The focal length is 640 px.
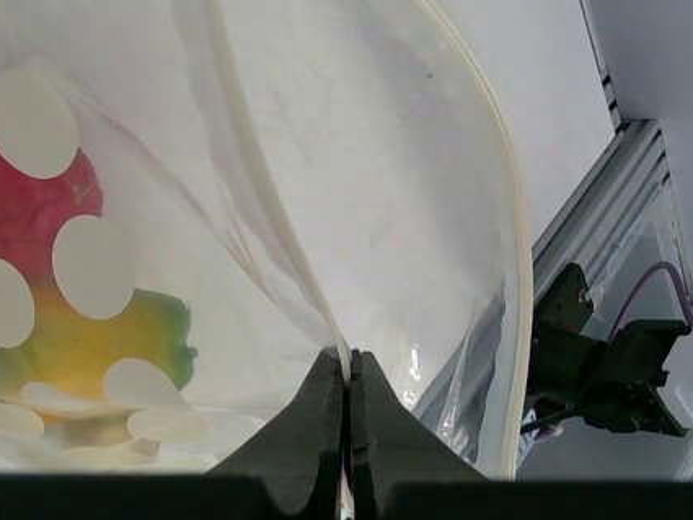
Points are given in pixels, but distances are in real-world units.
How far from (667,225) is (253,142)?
56.9 cm

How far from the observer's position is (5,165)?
0.855ft

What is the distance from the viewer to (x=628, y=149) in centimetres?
67.3

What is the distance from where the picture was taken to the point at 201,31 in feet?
1.160

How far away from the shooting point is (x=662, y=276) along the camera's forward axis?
75.4cm

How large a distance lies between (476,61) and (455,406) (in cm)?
27.6

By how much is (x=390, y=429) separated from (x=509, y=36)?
479 mm

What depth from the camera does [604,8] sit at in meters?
0.610

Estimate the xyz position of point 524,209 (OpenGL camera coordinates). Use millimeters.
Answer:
(154, 44, -551)

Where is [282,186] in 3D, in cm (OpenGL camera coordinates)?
(-4.0, 4.5, -39.9)

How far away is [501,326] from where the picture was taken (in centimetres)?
54.9

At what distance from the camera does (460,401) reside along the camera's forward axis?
529 mm

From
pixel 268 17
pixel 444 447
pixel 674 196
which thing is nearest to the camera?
pixel 444 447

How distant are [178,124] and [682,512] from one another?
34.4 centimetres

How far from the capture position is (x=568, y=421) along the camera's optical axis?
0.659m

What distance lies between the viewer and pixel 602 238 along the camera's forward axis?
0.647 meters

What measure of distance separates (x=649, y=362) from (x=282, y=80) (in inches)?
13.71

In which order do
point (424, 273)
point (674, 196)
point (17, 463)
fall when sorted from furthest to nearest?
point (674, 196) → point (424, 273) → point (17, 463)

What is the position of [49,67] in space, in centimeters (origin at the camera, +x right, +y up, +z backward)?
(-13.9, 9.0, -30.0)

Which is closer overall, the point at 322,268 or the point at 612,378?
the point at 322,268

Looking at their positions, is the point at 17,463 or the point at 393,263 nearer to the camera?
the point at 17,463

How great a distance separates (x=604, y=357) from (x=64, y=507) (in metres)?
0.552

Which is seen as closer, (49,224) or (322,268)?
(49,224)
